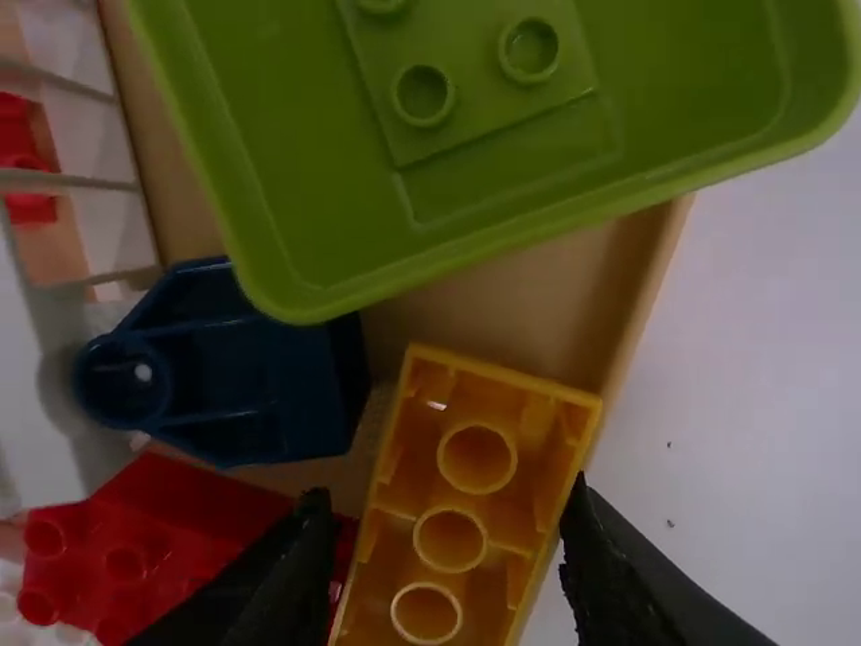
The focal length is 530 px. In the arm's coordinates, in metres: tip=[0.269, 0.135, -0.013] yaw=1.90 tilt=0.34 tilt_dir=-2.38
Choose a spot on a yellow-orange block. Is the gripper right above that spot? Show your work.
Yellow-orange block: at (450, 540)
Spot straight below the gripper: (444, 518)
Gap right in the image ≈ 0.001 m
Gap up in the image ≈ -0.003 m
Image right, in the arm's axes = (cos(yaw), sin(yaw)) = (cos(1.90), sin(1.90)) = (-0.323, 0.946)
Image up, in the arm's axes = (-sin(yaw), cos(yaw)) = (-0.946, -0.323)
Move = gap right × image right + gap up × image up = 0.001 × (-0.323, 0.946) + (-0.003) × (-0.946, -0.323) = (0.003, 0.002) m
New position = tip + move = (0.269, 0.135) + (0.003, 0.002) = (0.272, 0.137) m
Length of the move = √(0.003² + 0.002²) = 0.004 m
Lined up (within 0.02 m)? 0.004 < 0.02, so yes
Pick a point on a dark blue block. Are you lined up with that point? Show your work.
Dark blue block: at (256, 370)
Spot straight below the gripper: (444, 518)
Gap right in the image ≈ -0.028 m
Gap up in the image ≈ 0.030 m
Image right, in the arm's axes = (cos(yaw), sin(yaw)) = (cos(1.90), sin(1.90)) = (-0.323, 0.946)
Image up, in the arm's axes = (-sin(yaw), cos(yaw)) = (-0.946, -0.323)
Move = gap right × image right + gap up × image up = -0.028 × (-0.323, 0.946) + 0.030 × (-0.946, -0.323) = (-0.019, -0.036) m
New position = tip + move = (0.269, 0.135) + (-0.019, -0.036) = (0.250, 0.099) m
Length of the move = √((-0.019)² + (-0.036)²) = 0.041 m
Lined up (within 0.02 m)? 0.041 ≥ 0.02, so no
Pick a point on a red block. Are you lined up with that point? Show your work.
Red block: at (150, 553)
Spot straight below the gripper: (444, 518)
Gap right in the image ≈ -0.056 m
Gap up in the image ≈ -0.008 m
Image right, in the arm's axes = (cos(yaw), sin(yaw)) = (cos(1.90), sin(1.90)) = (-0.323, 0.946)
Image up, in the arm's axes = (-sin(yaw), cos(yaw)) = (-0.946, -0.323)
Move = gap right × image right + gap up × image up = -0.056 × (-0.323, 0.946) + (-0.008) × (-0.946, -0.323) = (0.026, -0.050) m
New position = tip + move = (0.269, 0.135) + (0.026, -0.050) = (0.295, 0.085) m
Length of the move = √(0.026² + (-0.050)²) = 0.056 m
Lined up (within 0.02 m)? 0.056 ≥ 0.02, so no
